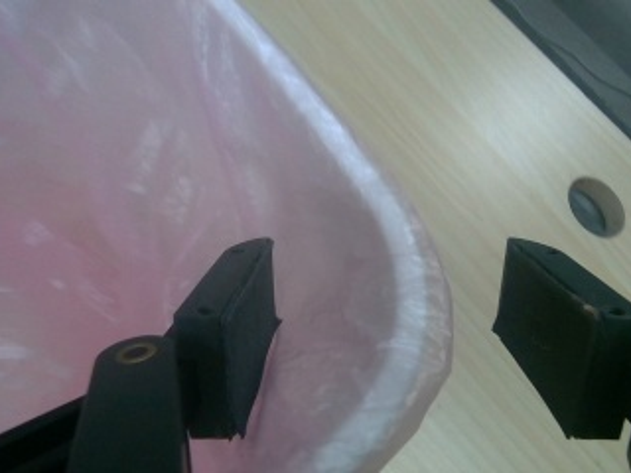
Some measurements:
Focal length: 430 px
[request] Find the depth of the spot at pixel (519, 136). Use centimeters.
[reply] 31.3
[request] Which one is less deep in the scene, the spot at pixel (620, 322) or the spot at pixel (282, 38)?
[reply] spot at pixel (620, 322)
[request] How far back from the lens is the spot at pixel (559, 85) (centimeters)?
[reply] 34.3
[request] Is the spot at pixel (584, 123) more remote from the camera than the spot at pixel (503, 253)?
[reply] yes
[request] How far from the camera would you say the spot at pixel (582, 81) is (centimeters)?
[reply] 131.5
